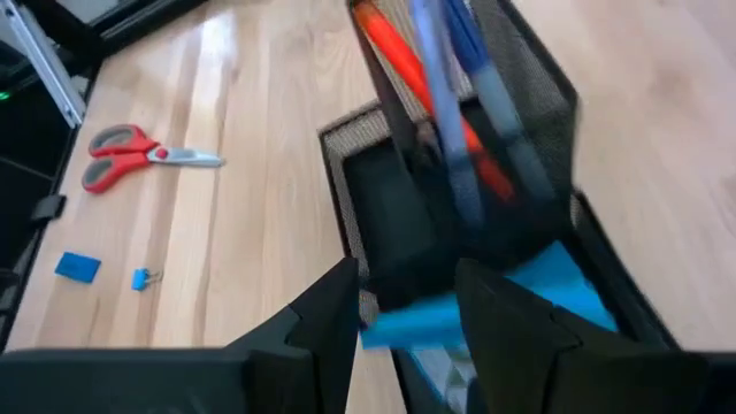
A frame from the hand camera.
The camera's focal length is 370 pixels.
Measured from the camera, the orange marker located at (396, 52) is 15 cm away.
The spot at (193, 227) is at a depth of 30 cm.
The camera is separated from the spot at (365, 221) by 23 cm.
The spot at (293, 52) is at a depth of 34 cm.
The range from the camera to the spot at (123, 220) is 34 cm.
